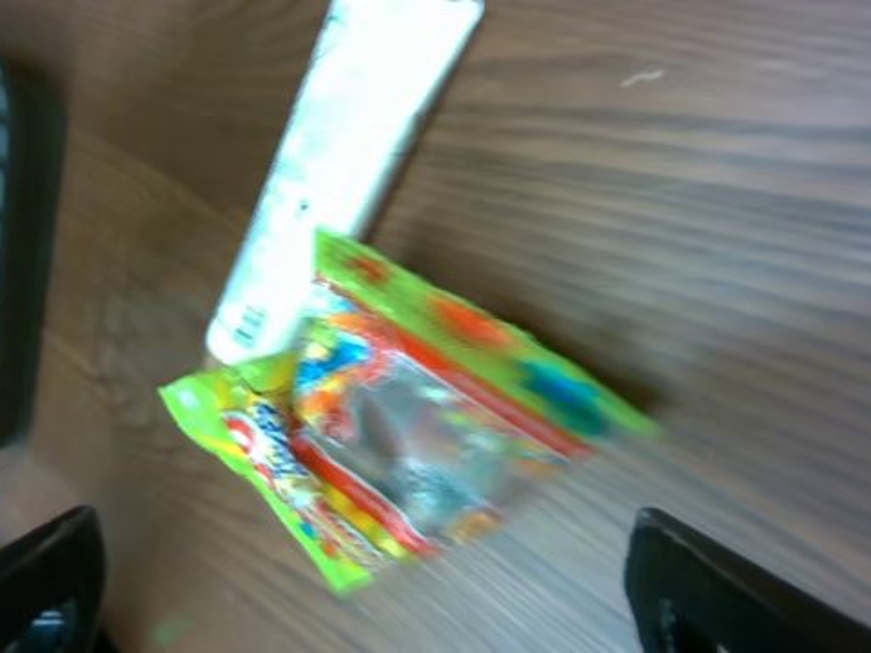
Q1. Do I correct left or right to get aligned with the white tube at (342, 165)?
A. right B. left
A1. B

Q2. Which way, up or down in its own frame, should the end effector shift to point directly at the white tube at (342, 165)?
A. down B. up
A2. B

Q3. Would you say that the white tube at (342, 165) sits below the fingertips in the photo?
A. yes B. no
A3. B

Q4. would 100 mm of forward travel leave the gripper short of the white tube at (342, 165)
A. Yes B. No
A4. A

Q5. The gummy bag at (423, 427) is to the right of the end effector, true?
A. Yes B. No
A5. A

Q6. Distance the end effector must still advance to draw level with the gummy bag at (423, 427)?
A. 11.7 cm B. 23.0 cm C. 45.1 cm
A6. A

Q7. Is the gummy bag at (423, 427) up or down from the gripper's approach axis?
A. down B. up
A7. A

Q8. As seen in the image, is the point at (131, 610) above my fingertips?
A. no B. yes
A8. A

